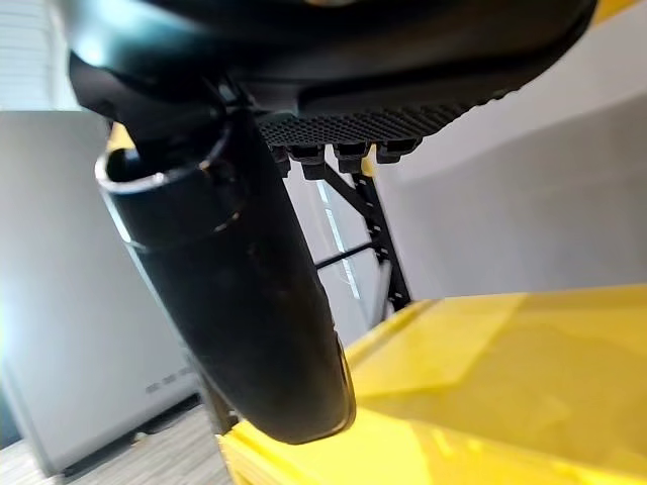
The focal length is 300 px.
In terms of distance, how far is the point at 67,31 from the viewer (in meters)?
0.045

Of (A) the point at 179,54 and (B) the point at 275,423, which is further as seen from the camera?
(B) the point at 275,423

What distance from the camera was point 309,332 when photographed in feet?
0.242

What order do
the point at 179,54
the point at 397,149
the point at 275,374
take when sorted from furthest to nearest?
the point at 397,149 → the point at 275,374 → the point at 179,54

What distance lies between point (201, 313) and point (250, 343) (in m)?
0.013

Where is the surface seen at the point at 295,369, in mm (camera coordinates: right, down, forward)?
(-7, 29, 74)

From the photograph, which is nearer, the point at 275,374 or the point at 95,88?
the point at 95,88

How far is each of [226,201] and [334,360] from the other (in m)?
0.051

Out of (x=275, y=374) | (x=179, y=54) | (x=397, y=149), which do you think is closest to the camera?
(x=179, y=54)

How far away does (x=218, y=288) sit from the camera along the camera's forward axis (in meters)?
0.063

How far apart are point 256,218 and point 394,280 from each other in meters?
0.697

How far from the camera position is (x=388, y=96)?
0.056m

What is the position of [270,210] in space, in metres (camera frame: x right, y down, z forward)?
(-0.011, -0.009, 0.063)

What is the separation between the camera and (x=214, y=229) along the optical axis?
0.057m

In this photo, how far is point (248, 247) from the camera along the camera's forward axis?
0.201 feet

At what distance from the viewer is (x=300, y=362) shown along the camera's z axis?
0.243 ft

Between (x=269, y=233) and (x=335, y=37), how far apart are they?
36 mm

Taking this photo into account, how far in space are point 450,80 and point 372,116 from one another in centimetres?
2.1

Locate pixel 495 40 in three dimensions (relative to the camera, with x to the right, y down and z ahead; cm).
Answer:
(2.7, -3.4, 4.8)

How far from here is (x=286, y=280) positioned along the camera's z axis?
2.69 inches

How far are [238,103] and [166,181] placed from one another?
1.8 centimetres

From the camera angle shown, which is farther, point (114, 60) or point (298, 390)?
point (298, 390)

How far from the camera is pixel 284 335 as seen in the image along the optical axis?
0.070 metres
